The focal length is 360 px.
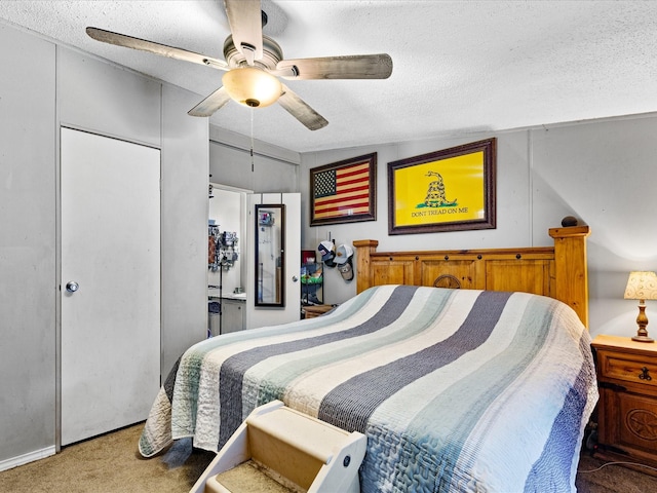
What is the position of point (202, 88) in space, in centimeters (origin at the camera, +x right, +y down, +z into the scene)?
(-95, -118, 270)

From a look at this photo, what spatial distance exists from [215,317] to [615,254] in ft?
13.1

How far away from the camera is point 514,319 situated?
2229 mm

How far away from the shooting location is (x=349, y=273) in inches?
150

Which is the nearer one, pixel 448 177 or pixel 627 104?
pixel 627 104

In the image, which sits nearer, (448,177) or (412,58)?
(412,58)

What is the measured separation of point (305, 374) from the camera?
1513 millimetres

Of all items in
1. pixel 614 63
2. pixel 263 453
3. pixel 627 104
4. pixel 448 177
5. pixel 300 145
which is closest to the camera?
pixel 263 453

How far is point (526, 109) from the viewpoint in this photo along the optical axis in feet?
8.70

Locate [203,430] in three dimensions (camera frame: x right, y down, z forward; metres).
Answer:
(-0.61, 0.91, 1.77)

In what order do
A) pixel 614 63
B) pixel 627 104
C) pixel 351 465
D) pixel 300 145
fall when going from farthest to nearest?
pixel 300 145 > pixel 627 104 > pixel 614 63 > pixel 351 465

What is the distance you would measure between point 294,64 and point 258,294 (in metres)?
2.71

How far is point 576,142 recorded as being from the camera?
8.82 feet

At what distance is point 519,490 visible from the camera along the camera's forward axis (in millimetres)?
926

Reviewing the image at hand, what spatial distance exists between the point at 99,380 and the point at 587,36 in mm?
3433

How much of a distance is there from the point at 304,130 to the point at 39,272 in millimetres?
2406

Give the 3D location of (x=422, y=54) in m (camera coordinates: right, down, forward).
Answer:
(0.54, -1.10, 2.07)

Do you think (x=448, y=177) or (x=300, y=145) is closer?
(x=448, y=177)

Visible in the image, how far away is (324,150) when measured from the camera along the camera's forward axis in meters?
4.12

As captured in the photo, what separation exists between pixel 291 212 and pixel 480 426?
10.5ft

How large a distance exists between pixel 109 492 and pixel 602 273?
10.8ft

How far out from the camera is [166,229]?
8.82ft

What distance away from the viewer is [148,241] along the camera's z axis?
2576 millimetres
